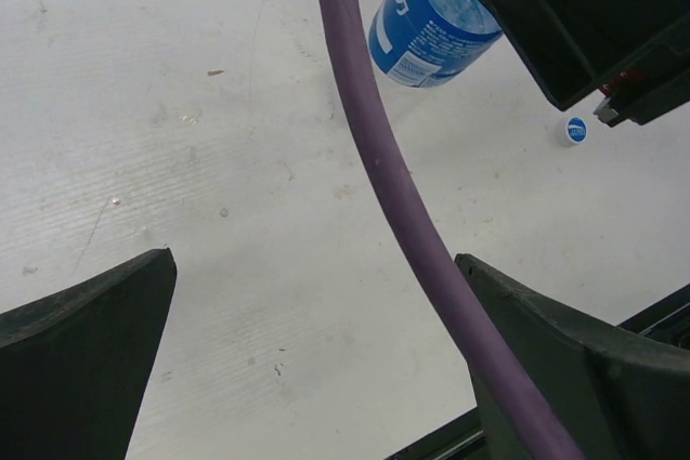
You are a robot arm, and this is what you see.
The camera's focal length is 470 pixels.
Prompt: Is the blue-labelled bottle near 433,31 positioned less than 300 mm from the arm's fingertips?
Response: Yes

